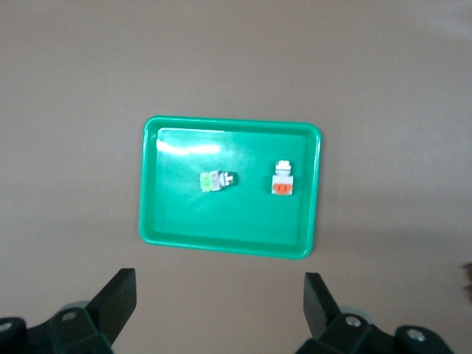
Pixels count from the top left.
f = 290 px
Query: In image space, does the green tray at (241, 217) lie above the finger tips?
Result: Yes.
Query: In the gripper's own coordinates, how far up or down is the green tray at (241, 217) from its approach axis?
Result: Down: 4.7 cm.
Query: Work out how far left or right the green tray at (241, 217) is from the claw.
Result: Right: 1.6 cm.
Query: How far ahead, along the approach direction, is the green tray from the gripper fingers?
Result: 39.8 cm.
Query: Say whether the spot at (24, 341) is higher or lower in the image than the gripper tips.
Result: Lower.
